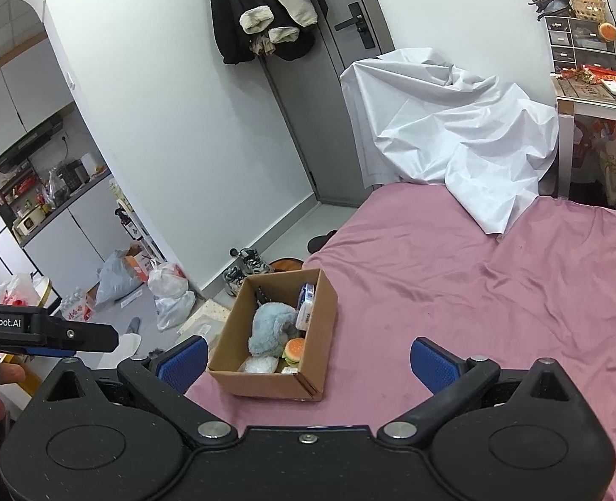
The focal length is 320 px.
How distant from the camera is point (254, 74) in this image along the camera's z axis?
1.518 metres

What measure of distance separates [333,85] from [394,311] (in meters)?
1.229

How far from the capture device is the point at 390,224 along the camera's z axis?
713 mm

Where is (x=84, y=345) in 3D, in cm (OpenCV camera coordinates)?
(-14.0, 5.8, 15.5)

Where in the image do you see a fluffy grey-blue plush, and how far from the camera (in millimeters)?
(272, 326), 488 millimeters

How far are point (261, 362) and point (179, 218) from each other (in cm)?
113.3

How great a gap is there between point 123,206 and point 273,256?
2.880 ft

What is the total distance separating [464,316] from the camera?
1.461ft

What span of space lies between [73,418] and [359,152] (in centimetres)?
106.7

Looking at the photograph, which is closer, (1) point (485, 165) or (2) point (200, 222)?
(1) point (485, 165)

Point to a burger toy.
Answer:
[294, 348]

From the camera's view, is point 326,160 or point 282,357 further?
point 326,160

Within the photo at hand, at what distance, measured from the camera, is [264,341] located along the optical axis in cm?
48.7

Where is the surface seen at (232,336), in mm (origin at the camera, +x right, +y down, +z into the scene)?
(-127, 145, 513)

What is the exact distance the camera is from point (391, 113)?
2.768 feet

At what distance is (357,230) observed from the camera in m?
0.746

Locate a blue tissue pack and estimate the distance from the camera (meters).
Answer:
(306,307), 0.490 meters

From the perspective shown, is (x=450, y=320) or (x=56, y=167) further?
(x=56, y=167)

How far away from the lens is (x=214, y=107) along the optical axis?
1.420 m

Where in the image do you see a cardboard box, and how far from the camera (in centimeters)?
(325, 322), 49.4 centimeters

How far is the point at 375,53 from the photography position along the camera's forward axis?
3.647 ft
